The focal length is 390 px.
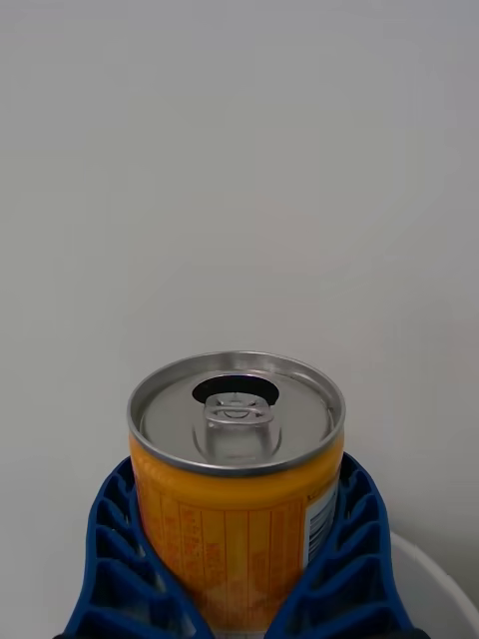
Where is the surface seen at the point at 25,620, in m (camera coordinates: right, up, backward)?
(-0.189, -0.266, -0.345)

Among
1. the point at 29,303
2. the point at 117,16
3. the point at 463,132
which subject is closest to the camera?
the point at 463,132

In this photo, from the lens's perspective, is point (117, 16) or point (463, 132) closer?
point (463, 132)

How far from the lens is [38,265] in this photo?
0.905 ft

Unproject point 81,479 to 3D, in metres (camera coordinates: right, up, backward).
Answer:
(-0.125, -0.127, -0.310)

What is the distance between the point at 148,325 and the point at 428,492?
8.19 inches

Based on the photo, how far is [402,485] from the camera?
0.245 meters

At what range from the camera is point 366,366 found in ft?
0.773

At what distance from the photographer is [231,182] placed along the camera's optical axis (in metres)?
0.232

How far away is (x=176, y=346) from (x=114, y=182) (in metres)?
0.113

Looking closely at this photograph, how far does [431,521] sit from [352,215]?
197 mm

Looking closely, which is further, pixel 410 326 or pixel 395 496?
pixel 395 496

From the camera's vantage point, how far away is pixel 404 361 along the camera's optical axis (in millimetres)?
230

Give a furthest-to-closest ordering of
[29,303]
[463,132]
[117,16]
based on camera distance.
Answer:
[29,303] > [117,16] > [463,132]

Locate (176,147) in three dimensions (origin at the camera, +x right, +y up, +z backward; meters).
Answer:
(-0.037, 0.105, -0.235)

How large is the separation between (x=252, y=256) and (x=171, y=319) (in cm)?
6.8

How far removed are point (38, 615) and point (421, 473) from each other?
34.7cm

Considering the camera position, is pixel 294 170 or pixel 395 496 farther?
pixel 395 496

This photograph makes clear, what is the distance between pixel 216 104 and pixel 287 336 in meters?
0.143

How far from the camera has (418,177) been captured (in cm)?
20.8

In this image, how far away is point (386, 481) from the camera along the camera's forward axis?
0.247 m

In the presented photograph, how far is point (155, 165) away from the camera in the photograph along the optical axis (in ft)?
0.791

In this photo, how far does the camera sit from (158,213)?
0.810 feet
